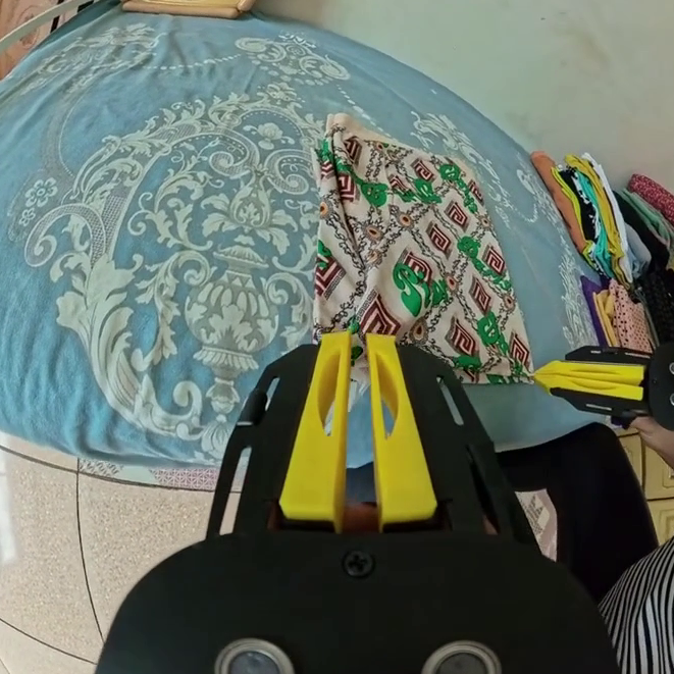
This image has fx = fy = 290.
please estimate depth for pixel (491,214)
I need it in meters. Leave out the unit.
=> 0.464
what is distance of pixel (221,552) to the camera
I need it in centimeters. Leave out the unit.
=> 4.7
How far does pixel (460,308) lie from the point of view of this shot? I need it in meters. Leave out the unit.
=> 0.305
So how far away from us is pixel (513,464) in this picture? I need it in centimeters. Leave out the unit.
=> 49.5
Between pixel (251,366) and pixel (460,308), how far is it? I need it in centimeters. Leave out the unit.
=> 23.2
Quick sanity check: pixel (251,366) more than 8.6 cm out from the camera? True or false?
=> True
